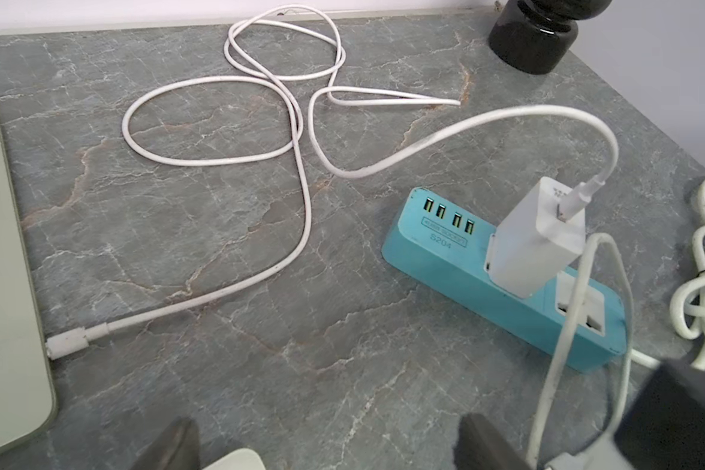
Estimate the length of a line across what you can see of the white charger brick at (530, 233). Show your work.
Real size ≈ 4.4 cm
Edges: (509, 214), (566, 266)
Size in the image = sqrt((566 - 509)^2 + (266 - 214)^2) = 77 px
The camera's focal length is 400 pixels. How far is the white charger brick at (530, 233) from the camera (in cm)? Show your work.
Depth = focal length * real size / size in the image = 400 * 4.4 / 77 = 22.9 cm
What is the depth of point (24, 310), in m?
0.20
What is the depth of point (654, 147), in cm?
47.1
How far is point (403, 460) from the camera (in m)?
0.21
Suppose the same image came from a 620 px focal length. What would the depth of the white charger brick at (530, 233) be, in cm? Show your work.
Depth = focal length * real size / size in the image = 620 * 4.4 / 77 = 35.4 cm
